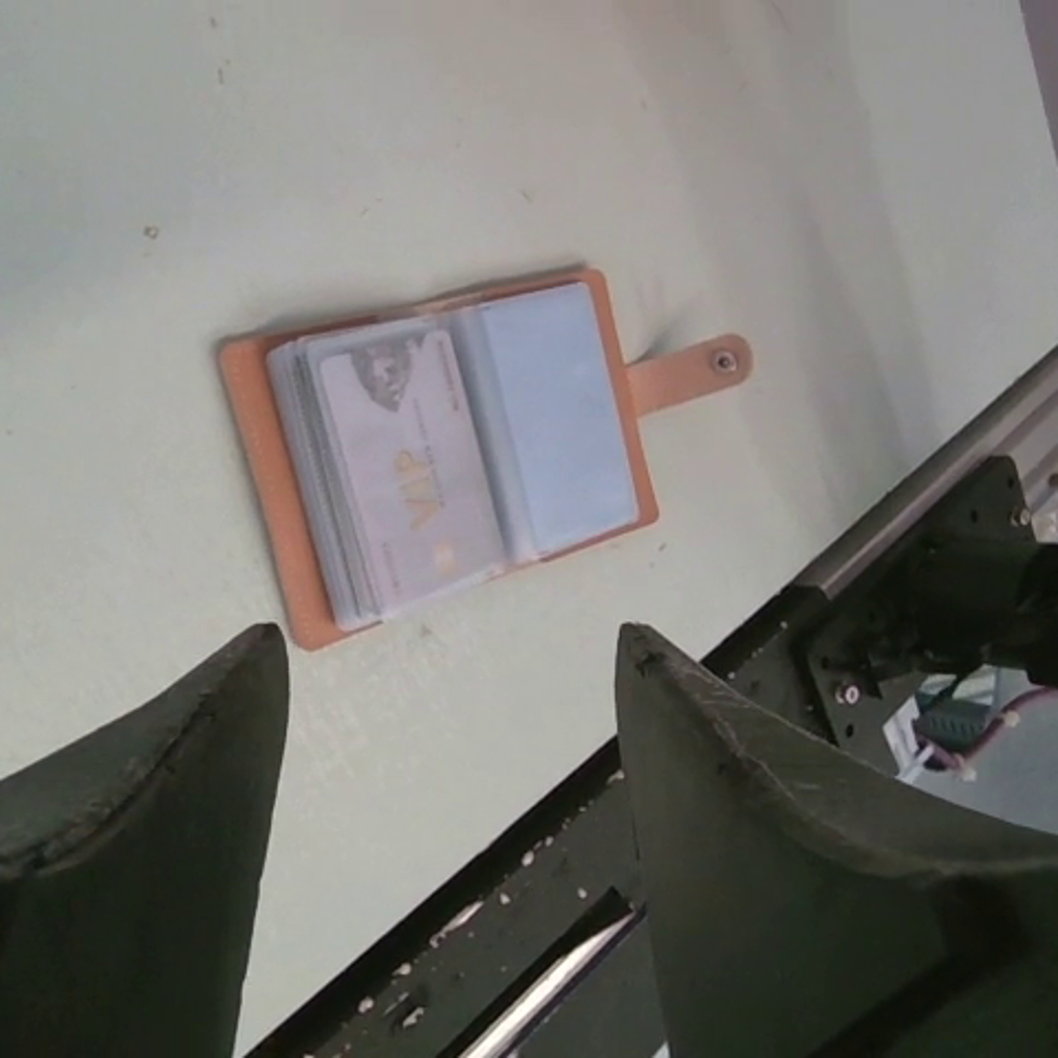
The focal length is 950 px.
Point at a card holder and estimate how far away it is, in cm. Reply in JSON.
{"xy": [554, 391], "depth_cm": 35.7}
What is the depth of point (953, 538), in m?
0.482
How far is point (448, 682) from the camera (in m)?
0.352
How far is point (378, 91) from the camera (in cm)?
32.8
